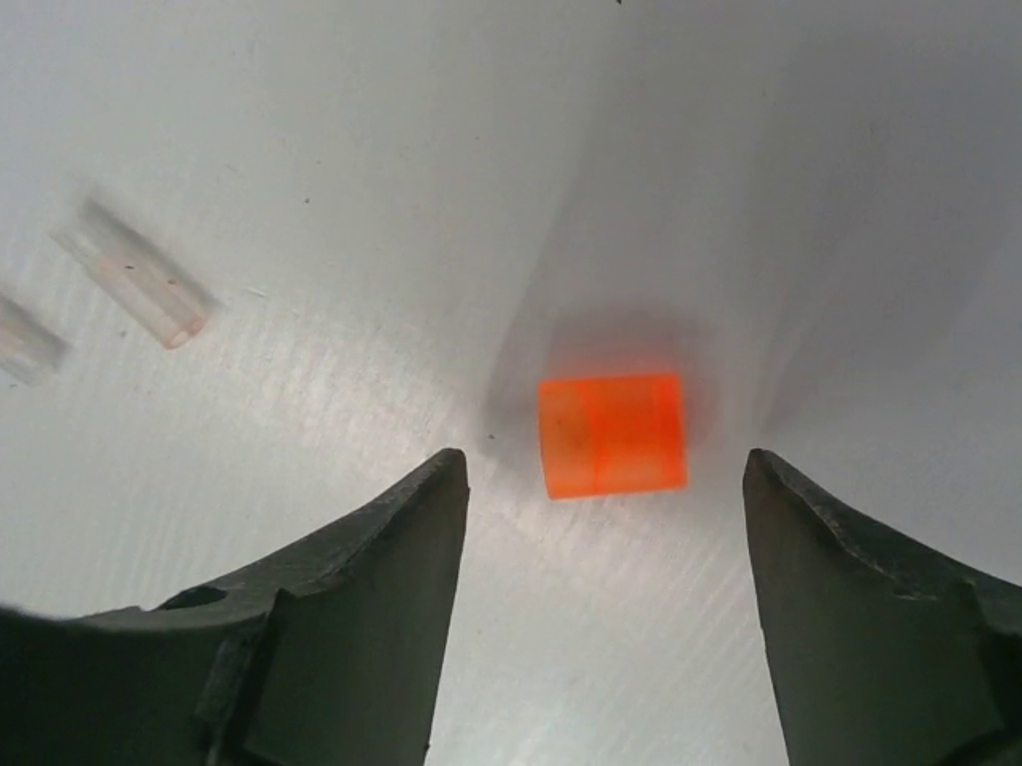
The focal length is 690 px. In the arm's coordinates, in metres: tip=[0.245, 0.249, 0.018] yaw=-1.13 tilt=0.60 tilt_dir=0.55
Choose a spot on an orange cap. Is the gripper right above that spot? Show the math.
Orange cap: at (610, 418)
Going straight down, the gripper lands at: (606, 461)
Offset right in the image ≈ 0.001 m
Offset up in the image ≈ 0.011 m
Image right, in the arm's axes = (cos(yaw), sin(yaw)) = (cos(-1.13), sin(-1.13)) = (0.427, -0.904)
Image up, in the arm's axes = (-sin(yaw), cos(yaw)) = (0.904, 0.427)
Move = offset right * image right + offset up * image up = 0.001 * (0.427, -0.904) + 0.011 * (0.904, 0.427) = (0.010, 0.004) m
New position = tip + move = (0.245, 0.249) + (0.010, 0.004) = (0.255, 0.253) m
Length of the move = sqrt(0.010^2 + 0.004^2) = 0.011 m
Lined up (within 0.02 m)? 0.011 < 0.02, so yes
